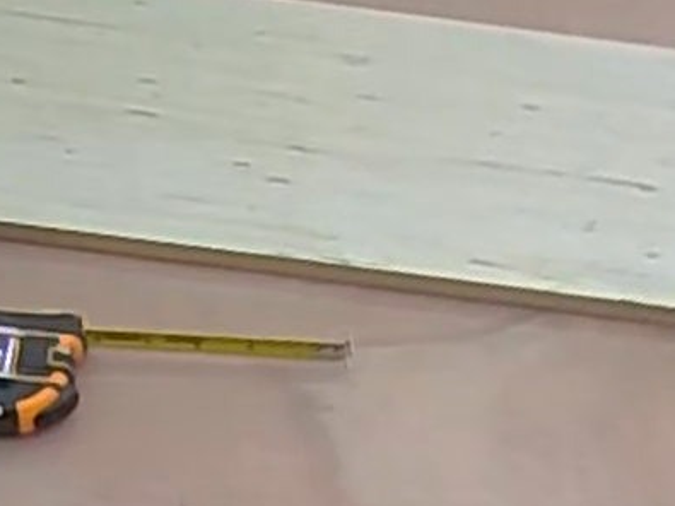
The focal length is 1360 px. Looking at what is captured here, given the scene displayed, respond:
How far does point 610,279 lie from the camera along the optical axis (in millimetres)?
728

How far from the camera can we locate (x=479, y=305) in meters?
0.711

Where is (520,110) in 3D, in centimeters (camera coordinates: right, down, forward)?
(10.1, -7.9, 77.7)

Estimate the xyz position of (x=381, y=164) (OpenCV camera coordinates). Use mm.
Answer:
(23, -47, 735)

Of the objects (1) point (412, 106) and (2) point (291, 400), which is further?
(1) point (412, 106)

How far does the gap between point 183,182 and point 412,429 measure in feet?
0.576

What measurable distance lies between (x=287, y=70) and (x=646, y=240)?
213 mm

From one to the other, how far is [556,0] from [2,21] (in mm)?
325

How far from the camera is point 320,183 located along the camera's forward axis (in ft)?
2.379

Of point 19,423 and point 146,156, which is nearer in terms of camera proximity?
point 19,423

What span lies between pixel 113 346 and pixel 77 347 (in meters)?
0.018

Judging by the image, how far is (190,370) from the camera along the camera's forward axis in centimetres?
66.5

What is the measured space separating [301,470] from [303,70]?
22.7 centimetres

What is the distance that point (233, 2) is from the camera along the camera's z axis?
77.6 cm

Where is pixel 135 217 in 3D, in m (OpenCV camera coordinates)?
(-0.103, -0.018, 0.687)

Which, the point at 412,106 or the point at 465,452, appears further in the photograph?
the point at 412,106

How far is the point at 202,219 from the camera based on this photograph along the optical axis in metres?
0.702

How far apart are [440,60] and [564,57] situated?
7.7 centimetres

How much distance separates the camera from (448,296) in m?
0.708

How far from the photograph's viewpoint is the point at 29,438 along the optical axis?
63.1cm

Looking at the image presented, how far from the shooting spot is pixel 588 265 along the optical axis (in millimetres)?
730
